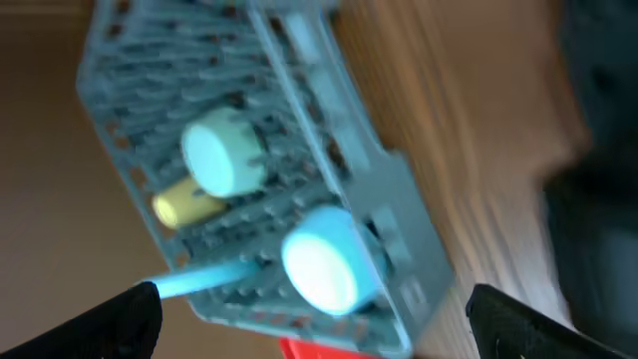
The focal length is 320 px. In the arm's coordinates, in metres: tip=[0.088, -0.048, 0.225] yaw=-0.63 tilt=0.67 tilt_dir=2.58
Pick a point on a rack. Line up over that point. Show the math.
Rack: at (399, 218)
Where the gripper would land: (500, 116)
Offset right in the picture ~ -0.055 m
Offset up in the picture ~ -0.098 m
Picture right, in the arm's axes = (cos(yaw), sin(yaw)) = (cos(-0.63), sin(-0.63)) = (0.808, -0.589)
Picture up, in the arm's axes = (-sin(yaw), cos(yaw)) = (0.589, 0.808)
Move = offset right * picture right + offset up * picture up = -0.055 * (0.808, -0.589) + (-0.098) * (0.589, 0.808) = (-0.102, -0.047) m
New position = tip + move = (0.088, -0.048) + (-0.102, -0.047) = (-0.014, -0.095) m
Length of the move = sqrt((-0.102)**2 + (-0.047)**2) = 0.112 m
Lined up before moving (within 0.02 m)? 0.112 >= 0.02, so no
